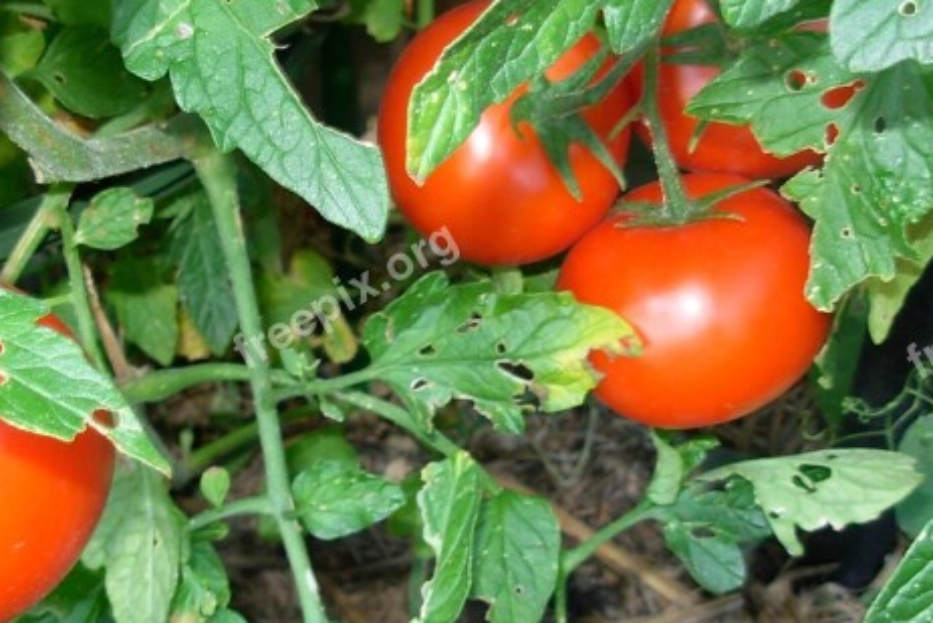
The green leaf at (228,31) lies at roughly 389 millimetres from the camera.
The range from the camera to the tomato cluster at (627,246) is 449 millimetres.
From the viewpoint of this photo, the green stem at (275,438) is 446 millimetres away.
The distance between the lens and the leaf with holes at (488,349) is 439 millimetres.
Pixel (319,505) is at a depth of 444 millimetres.
Along the camera's viewing axis, pixel (87,11) is 431 millimetres out.
